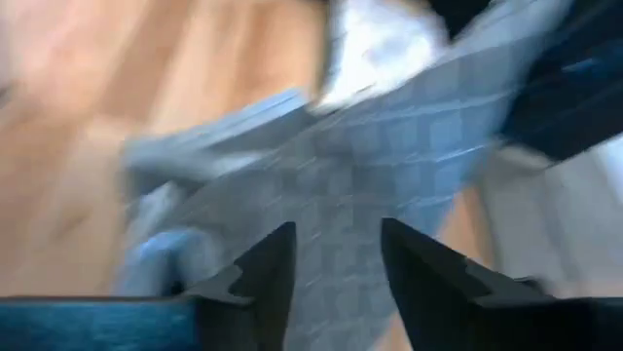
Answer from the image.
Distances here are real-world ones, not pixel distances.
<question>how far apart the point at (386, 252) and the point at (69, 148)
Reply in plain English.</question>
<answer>252 mm or so.</answer>
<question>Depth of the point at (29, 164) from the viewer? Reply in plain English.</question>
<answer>Somewhere near 218 mm.</answer>
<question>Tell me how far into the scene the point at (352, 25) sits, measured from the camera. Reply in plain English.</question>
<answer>414 mm or so.</answer>
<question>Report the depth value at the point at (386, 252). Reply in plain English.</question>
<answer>Around 100 mm.</answer>
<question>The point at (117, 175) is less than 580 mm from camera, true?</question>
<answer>yes</answer>
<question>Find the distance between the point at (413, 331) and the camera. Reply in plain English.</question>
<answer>It's roughly 81 mm from the lens.</answer>
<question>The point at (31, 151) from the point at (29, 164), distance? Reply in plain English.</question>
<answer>About 10 mm, straight-line.</answer>
